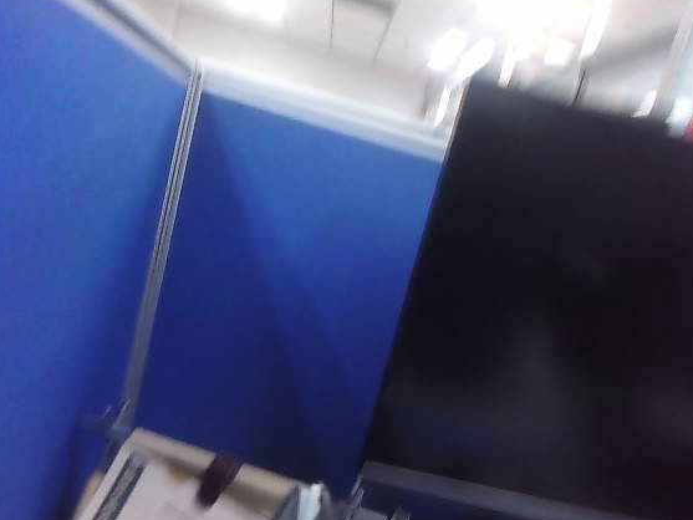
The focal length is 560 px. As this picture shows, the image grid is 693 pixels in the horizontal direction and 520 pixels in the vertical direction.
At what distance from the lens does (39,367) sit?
1.204ft

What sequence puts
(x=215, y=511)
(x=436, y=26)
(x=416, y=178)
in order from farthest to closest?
(x=436, y=26), (x=416, y=178), (x=215, y=511)

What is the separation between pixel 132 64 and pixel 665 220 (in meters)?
0.425

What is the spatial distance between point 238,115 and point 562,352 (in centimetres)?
37.4

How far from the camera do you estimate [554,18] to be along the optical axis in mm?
2744

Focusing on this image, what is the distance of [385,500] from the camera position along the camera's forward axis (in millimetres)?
503

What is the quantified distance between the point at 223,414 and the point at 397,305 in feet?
0.729

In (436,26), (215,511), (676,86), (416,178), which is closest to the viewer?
(215,511)

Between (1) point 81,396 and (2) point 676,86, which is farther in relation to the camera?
(2) point 676,86

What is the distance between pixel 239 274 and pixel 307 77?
9.968 feet

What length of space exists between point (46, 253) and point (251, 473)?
0.216m

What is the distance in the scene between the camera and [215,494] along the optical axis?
1.402 ft

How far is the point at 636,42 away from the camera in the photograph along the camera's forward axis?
2303 millimetres

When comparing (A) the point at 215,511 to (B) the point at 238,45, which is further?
(B) the point at 238,45

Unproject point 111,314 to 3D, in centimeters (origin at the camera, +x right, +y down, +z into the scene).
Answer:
(-19.7, 4.5, 48.0)

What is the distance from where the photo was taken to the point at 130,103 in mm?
413

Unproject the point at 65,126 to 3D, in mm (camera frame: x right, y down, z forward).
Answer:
(-159, -76, 328)

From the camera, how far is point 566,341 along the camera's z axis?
1.545 ft

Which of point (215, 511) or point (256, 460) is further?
point (256, 460)

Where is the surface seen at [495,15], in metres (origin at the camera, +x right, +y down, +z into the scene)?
(0.742, -1.215, 2.818)

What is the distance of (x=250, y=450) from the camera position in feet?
2.024

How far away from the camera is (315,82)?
11.206 feet

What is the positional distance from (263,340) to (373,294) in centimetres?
12.7
